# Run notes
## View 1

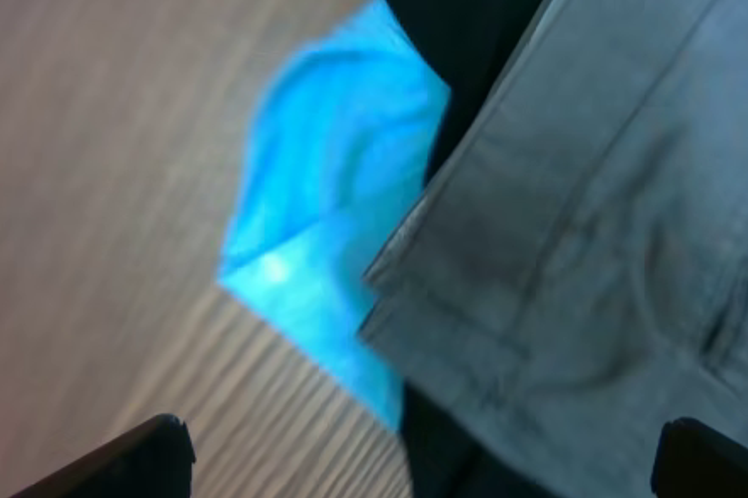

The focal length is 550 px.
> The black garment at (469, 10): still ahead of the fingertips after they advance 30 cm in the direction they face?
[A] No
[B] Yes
[A]
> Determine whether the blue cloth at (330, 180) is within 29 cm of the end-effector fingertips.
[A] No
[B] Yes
[B]
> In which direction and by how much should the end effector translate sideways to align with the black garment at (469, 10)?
1.5 cm right
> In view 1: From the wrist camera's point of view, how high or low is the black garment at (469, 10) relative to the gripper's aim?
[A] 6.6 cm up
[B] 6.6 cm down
[A]
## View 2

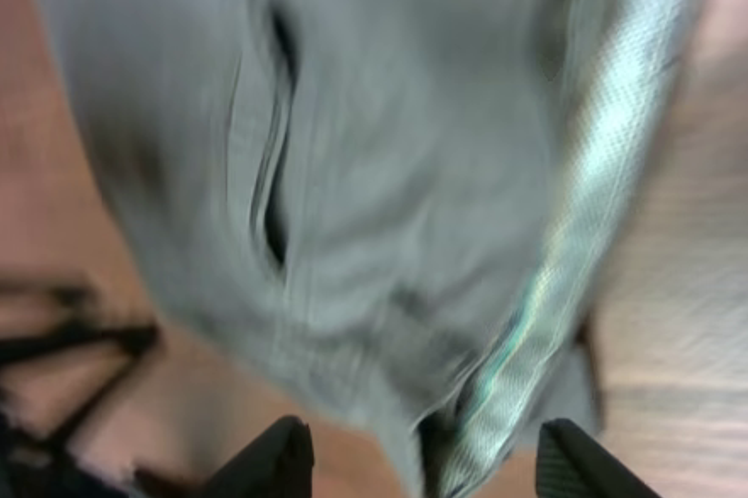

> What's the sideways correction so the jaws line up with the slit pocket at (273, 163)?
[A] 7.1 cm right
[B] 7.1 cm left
[B]
